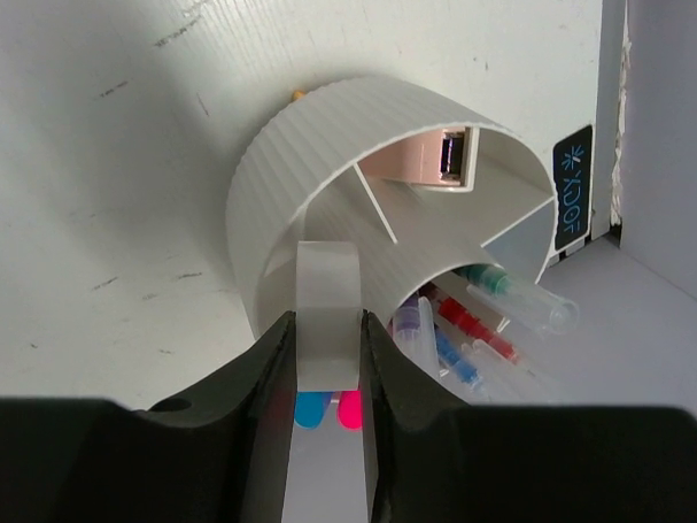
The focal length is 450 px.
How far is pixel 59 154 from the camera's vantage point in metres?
0.201

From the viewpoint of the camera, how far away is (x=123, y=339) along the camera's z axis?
26.9 cm

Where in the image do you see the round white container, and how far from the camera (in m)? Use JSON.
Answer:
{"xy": [283, 170], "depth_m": 0.174}

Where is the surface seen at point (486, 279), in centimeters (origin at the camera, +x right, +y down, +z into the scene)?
(5.3, 0.7, 17.4)

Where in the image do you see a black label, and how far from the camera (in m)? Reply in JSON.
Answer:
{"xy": [572, 197], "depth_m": 0.356}

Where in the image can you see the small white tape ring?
(328, 289)

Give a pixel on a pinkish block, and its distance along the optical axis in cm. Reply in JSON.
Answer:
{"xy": [420, 161], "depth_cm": 17.7}

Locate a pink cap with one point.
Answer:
(349, 409)

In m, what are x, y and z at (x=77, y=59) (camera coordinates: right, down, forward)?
(-0.111, -0.083, 0.184)

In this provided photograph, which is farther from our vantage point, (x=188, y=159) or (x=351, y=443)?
(x=351, y=443)

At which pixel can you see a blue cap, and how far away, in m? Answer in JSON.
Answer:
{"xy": [314, 407], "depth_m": 0.189}

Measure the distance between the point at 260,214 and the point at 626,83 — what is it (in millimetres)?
307

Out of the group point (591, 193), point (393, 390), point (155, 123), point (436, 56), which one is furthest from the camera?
point (591, 193)

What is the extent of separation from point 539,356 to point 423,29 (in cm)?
29.4

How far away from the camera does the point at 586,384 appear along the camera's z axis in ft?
1.212

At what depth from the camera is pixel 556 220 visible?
0.209 meters

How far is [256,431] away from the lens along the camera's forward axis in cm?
7.8

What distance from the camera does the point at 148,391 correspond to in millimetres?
300

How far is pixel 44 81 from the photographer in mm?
184

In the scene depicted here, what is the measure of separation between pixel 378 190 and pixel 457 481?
0.178 m

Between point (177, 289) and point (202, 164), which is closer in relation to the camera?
point (202, 164)

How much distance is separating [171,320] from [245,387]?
0.212 m

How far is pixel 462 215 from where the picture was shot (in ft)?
0.658
